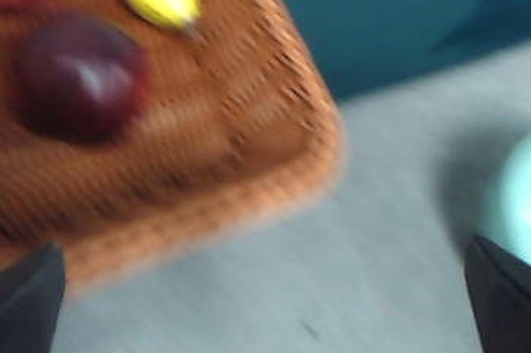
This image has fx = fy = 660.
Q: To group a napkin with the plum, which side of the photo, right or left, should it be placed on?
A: left
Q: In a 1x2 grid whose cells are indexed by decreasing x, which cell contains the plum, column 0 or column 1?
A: column 1
